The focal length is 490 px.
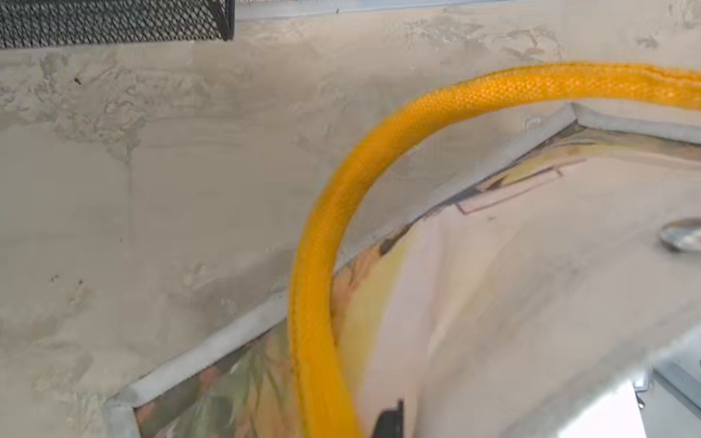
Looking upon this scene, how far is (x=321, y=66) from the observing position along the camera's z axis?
43.9 centimetres

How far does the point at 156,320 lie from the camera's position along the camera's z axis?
361mm

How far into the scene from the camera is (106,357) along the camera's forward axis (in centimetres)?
35.3

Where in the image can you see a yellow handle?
(320, 331)

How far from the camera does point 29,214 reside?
0.399m

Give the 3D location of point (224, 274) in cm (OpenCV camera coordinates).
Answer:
(-8.5, 3.4, 36.9)

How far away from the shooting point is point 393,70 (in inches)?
17.04

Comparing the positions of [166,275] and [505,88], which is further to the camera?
[166,275]

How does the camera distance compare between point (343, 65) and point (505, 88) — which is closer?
point (505, 88)

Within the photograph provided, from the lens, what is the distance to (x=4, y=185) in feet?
1.345

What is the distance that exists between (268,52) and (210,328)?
0.750 ft

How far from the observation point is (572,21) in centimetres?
45.0

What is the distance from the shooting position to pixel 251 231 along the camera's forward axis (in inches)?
15.01

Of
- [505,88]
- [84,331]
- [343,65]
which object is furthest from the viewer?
[343,65]

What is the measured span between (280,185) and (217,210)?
0.048 m

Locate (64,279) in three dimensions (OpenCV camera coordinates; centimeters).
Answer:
(-19.0, 3.5, 37.6)

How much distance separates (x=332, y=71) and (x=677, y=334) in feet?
1.319

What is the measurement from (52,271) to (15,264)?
0.086ft
